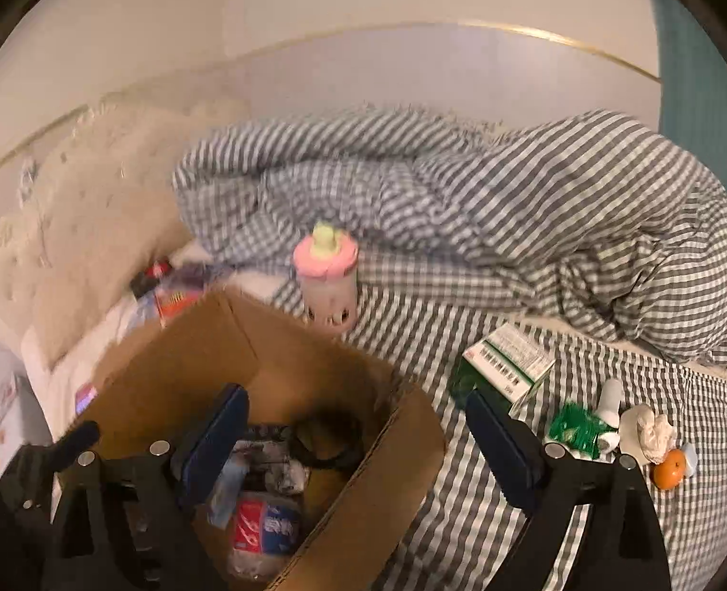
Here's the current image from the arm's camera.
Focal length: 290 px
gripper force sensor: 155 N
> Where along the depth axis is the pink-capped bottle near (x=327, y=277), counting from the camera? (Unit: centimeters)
36.1 cm
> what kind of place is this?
a bedroom, on a bed
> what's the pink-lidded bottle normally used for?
It's normally used for holding a drink.
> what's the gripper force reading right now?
155 N
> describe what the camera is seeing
Two dark gripper arms reach over a bed with checked bedding, with an open cardboard box on the left, a pink-lidded bottle behind it, and a green and white carton and small items, including a shiny green wrapper and an orange round object, to the right.
